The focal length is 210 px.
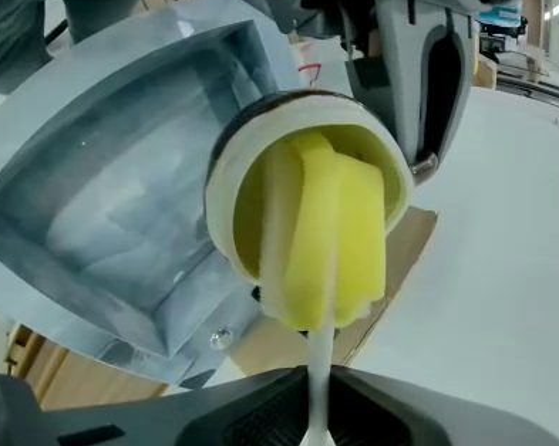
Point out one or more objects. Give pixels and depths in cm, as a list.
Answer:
- brush (319, 233): 9.1 cm
- cup (225, 168): 7.1 cm

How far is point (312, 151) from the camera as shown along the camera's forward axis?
76 mm

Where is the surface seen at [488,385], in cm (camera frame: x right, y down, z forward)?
(36.1, 28.2, 19.8)

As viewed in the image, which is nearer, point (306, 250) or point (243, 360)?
point (306, 250)

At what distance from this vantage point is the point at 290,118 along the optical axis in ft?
0.223

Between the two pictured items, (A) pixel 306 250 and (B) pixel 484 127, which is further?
(B) pixel 484 127

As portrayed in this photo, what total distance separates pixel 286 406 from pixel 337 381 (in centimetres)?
2.7

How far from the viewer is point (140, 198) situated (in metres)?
0.330

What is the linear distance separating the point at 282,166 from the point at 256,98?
0.323m

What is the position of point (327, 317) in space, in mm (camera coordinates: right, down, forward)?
(21, 44, 91)

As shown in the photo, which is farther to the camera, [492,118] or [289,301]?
[492,118]

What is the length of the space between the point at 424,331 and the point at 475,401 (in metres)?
0.167

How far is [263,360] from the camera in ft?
1.265

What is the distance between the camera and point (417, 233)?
469mm

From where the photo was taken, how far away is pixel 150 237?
1.201ft

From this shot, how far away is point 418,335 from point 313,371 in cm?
37.2

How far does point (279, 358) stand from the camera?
375 mm

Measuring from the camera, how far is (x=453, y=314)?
317mm
